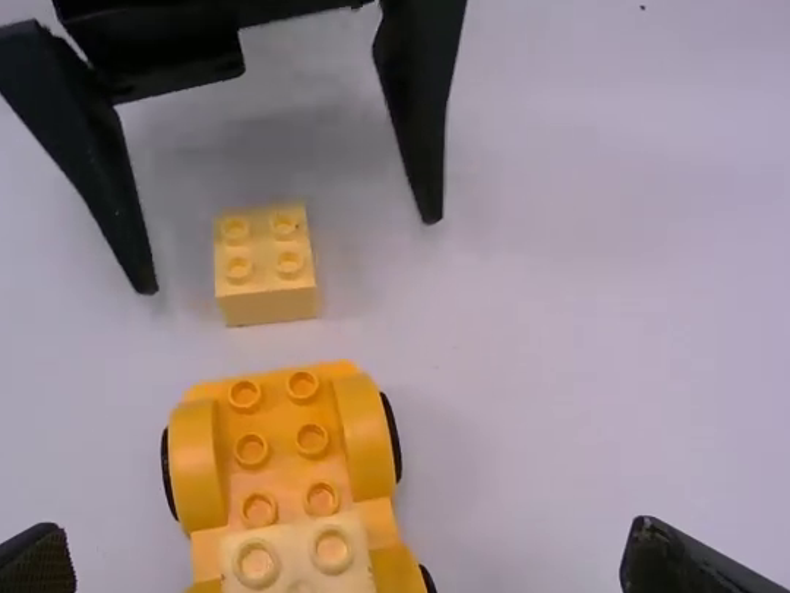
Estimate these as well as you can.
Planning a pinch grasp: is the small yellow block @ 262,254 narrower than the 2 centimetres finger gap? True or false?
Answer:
False.
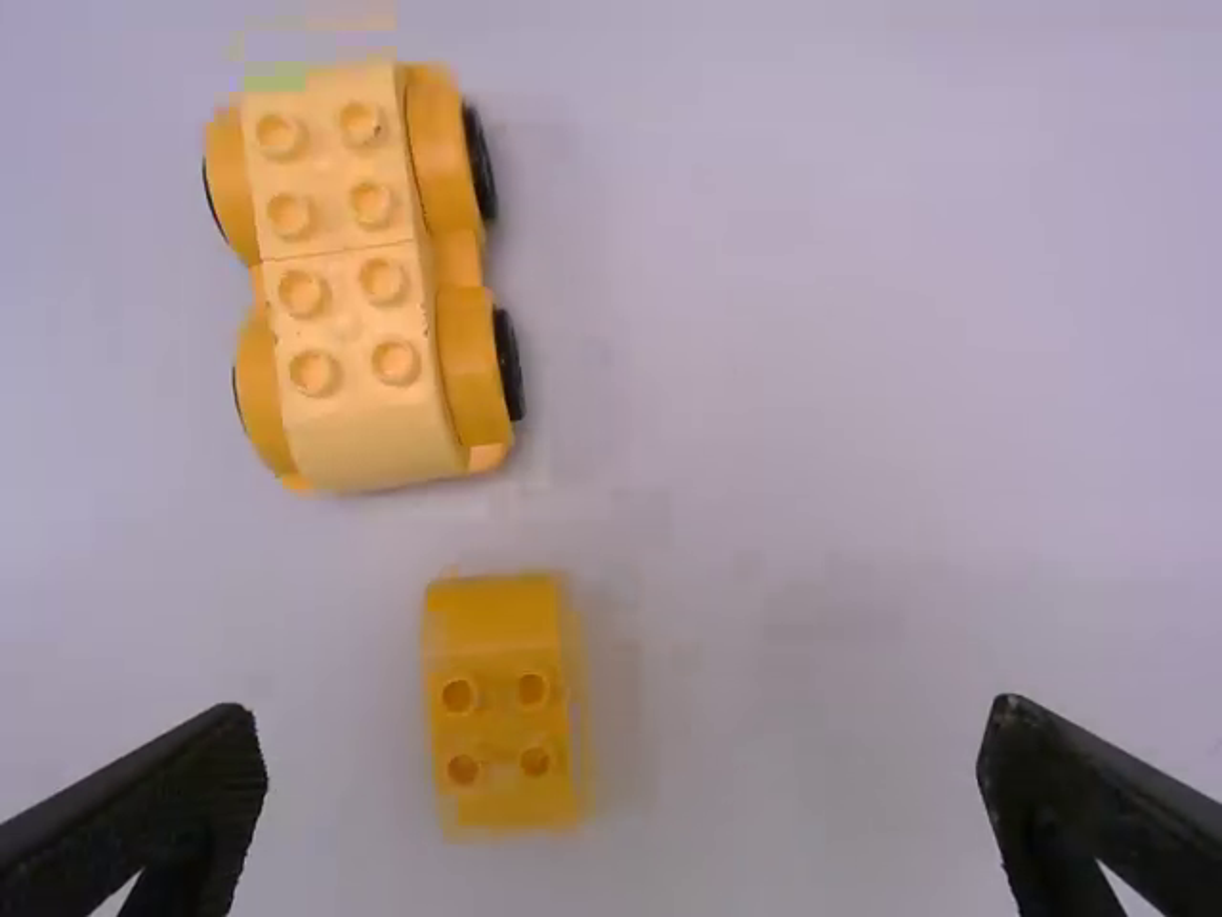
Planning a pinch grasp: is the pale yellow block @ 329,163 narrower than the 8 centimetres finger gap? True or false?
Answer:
True.
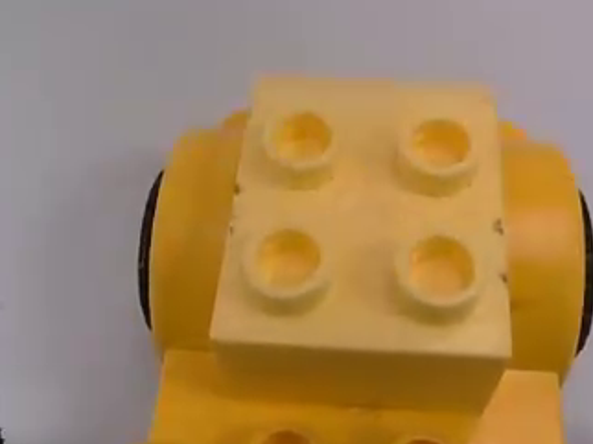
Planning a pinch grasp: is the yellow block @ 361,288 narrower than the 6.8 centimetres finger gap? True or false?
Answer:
True.
